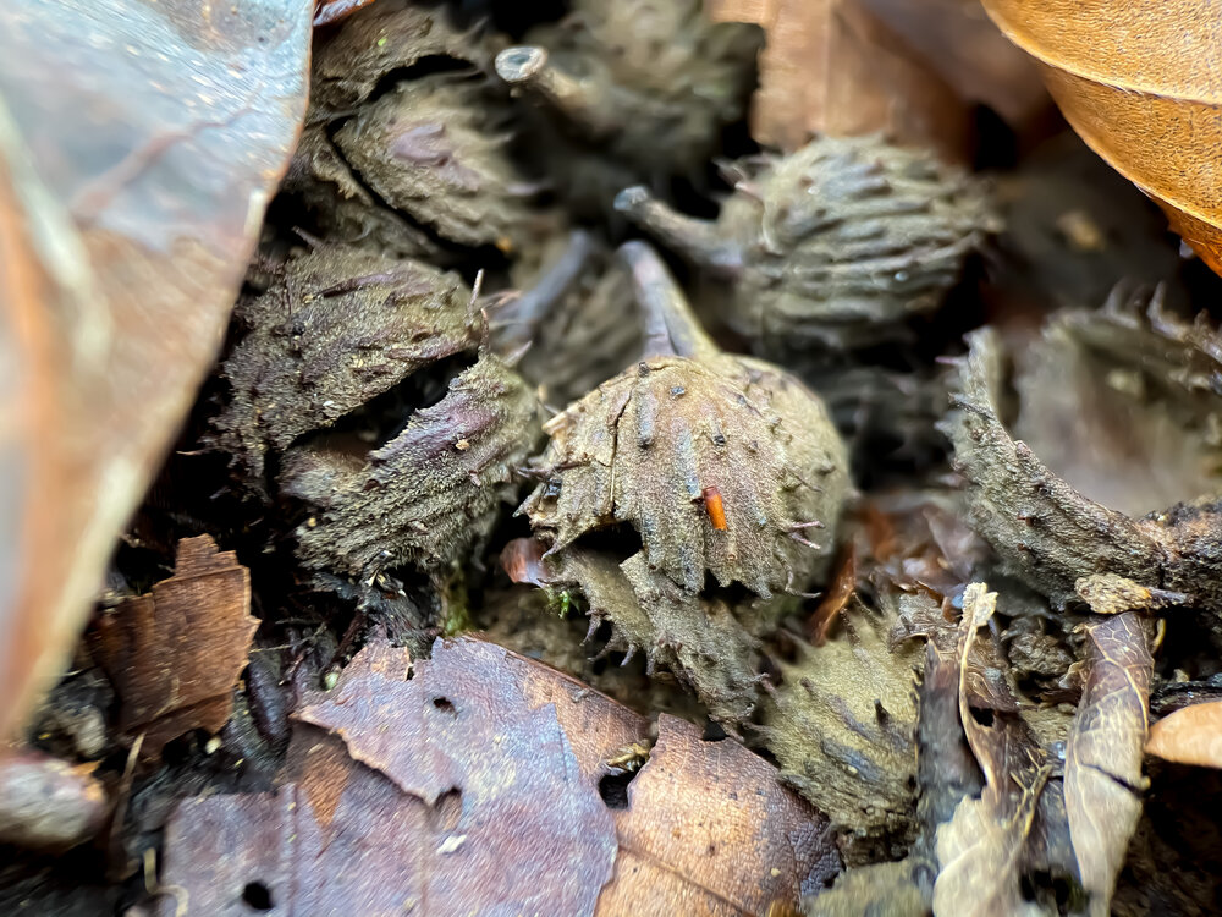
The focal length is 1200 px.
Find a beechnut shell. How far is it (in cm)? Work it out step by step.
Pixel: (829, 240)
Edge pixels: (631, 218), (990, 225)
Span in the image = √((990 - 631)² + (225 - 218)²) = 359 px
True span ≈ 2.7 cm
Depth = focal length · true span / span in the image = 1200 · 2.7 / 359 = 9.0 cm
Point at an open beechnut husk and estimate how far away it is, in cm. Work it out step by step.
Pixel: (689, 499)
Edge pixels: (645, 246), (715, 715)
Span in the image = √((715 - 645)² + (715 - 246)²) = 474 px
True span ≈ 3.1 cm
Depth = focal length · true span / span in the image = 1200 · 3.1 / 474 = 7.8 cm
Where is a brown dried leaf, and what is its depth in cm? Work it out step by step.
Pixel: (179, 646)
Edge pixels: (142, 753), (220, 553)
Span in the image = √((220 - 142)² + (753 - 553)²) = 215 px
True span ≈ 1.3 cm
Depth = focal length · true span / span in the image = 1200 · 1.3 / 215 = 7.3 cm
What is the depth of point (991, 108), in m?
0.10
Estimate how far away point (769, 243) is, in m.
0.09
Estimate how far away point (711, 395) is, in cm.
8.1
